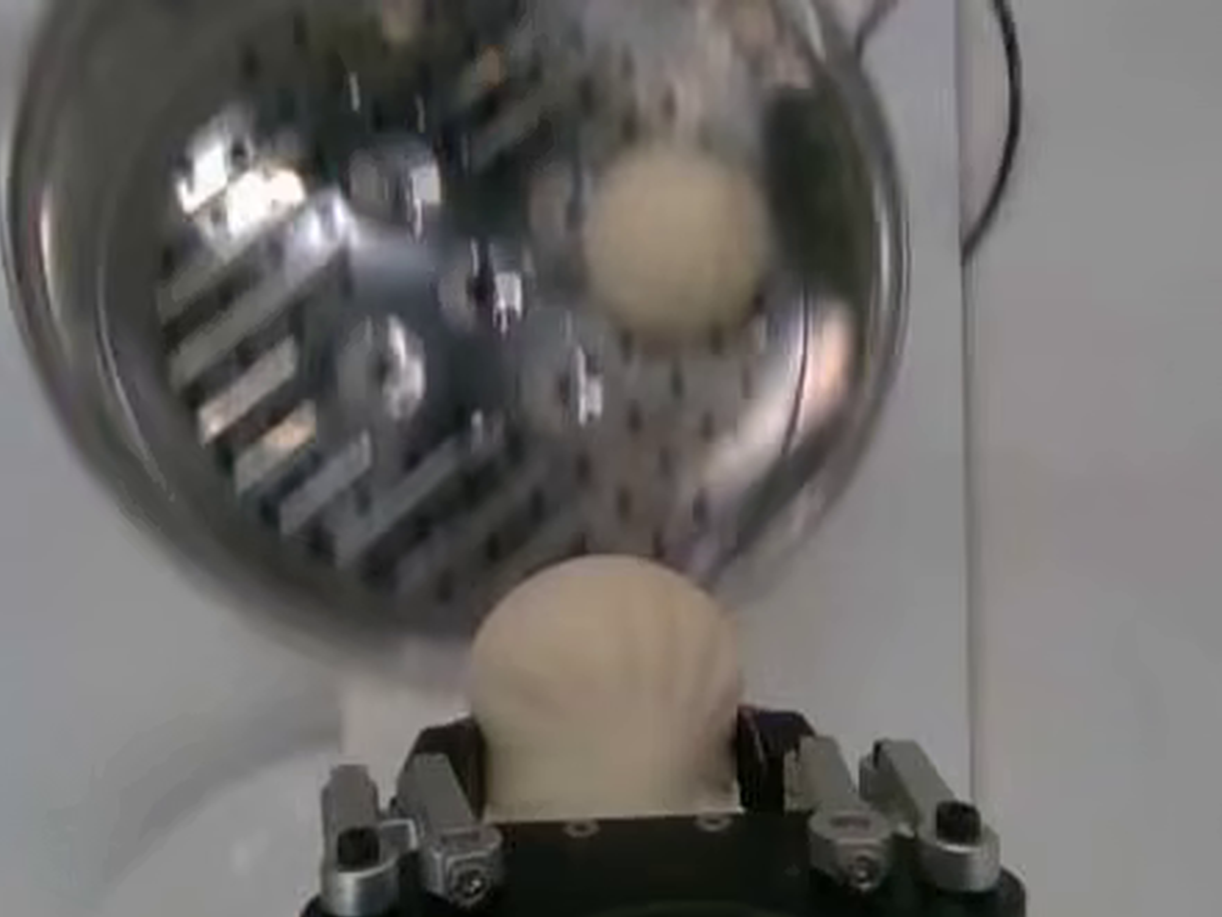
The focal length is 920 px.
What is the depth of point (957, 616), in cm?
57.0
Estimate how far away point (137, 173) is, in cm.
34.6
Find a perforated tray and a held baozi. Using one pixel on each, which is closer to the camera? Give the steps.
Perforated tray: at (367, 389), depth ≈ 35.9 cm
Held baozi: at (602, 685), depth ≈ 22.0 cm
Comparison: 22.0 < 35.9
Answer: held baozi
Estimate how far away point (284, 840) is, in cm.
46.6
